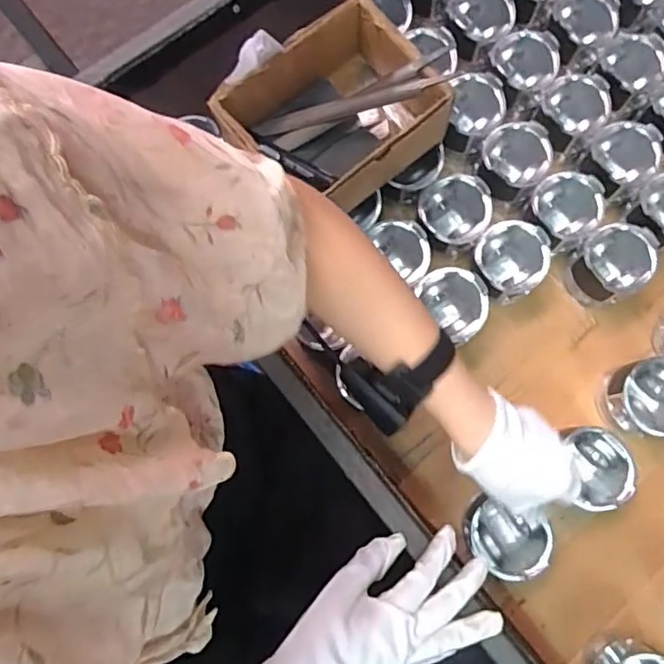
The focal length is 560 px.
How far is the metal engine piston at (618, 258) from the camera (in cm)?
67.8
